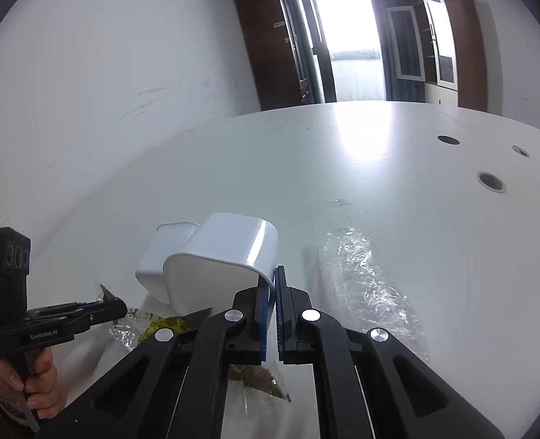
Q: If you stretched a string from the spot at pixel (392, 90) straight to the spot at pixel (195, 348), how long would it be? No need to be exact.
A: Around 127 in.
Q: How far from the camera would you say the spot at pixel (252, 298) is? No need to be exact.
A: Around 4 in.
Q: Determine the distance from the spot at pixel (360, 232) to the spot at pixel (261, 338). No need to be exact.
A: Around 7 in.
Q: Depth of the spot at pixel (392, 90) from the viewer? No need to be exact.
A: Around 88 in.
